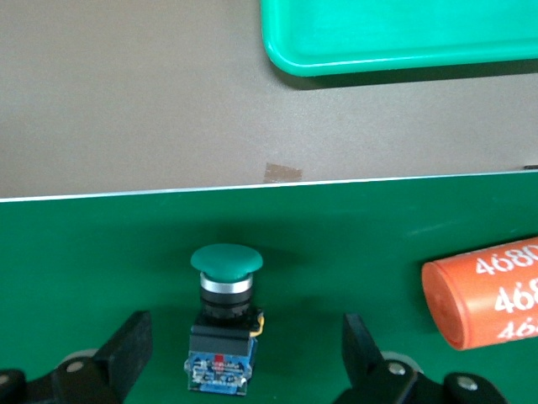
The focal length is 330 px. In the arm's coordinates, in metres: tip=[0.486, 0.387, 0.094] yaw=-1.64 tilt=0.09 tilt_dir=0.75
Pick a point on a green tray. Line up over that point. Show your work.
Green tray: pixel (313, 37)
Where the gripper would land: (254, 307)
Error right in the image ~ 0.039 m
Error up in the image ~ 0.181 m
Image right, in the arm's axes = (cos(yaw), sin(yaw)) = (cos(-1.64), sin(-1.64)) = (-0.069, -0.998)
Image up, in the arm's axes = (-sin(yaw), cos(yaw)) = (0.998, -0.069)
Move = error right * image right + error up * image up = 0.039 * (-0.069, -0.998) + 0.181 * (0.998, -0.069) = (0.178, -0.051) m
Goal = tip + move = (0.486, 0.387) + (0.178, -0.051) = (0.664, 0.336) m
Length of the move = sqrt(0.178**2 + (-0.051)**2) = 0.185 m
Lined up before moving (within 0.02 m)? 0.185 >= 0.02, so no
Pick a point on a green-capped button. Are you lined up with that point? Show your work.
Green-capped button: pixel (224, 263)
Where the gripper would land: (254, 307)
Error right in the image ~ -0.016 m
Error up in the image ~ 0.026 m
Image right, in the arm's axes = (cos(yaw), sin(yaw)) = (cos(-1.64), sin(-1.64)) = (-0.069, -0.998)
Image up, in the arm's axes = (-sin(yaw), cos(yaw)) = (0.998, -0.069)
Move = error right * image right + error up * image up = -0.016 * (-0.069, -0.998) + 0.026 * (0.998, -0.069) = (0.027, 0.014) m
Goal = tip + move = (0.486, 0.387) + (0.027, 0.014) = (0.513, 0.401) m
Length of the move = sqrt(0.027**2 + 0.014**2) = 0.030 m
Lined up (within 0.02 m)? 0.030 >= 0.02, so no
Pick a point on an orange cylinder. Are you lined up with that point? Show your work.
Orange cylinder: pixel (481, 294)
Where the gripper would land: (254, 307)
Error right in the image ~ 0.116 m
Error up in the image ~ 0.013 m
Image right, in the arm's axes = (cos(yaw), sin(yaw)) = (cos(-1.64), sin(-1.64)) = (-0.069, -0.998)
Image up, in the arm's axes = (-sin(yaw), cos(yaw)) = (0.998, -0.069)
Move = error right * image right + error up * image up = 0.116 * (-0.069, -0.998) + 0.013 * (0.998, -0.069) = (0.005, -0.117) m
Goal = tip + move = (0.486, 0.387) + (0.005, -0.117) = (0.491, 0.270) m
Length of the move = sqrt(0.005**2 + (-0.117)**2) = 0.117 m
Lined up (within 0.02 m)? 0.117 >= 0.02, so no
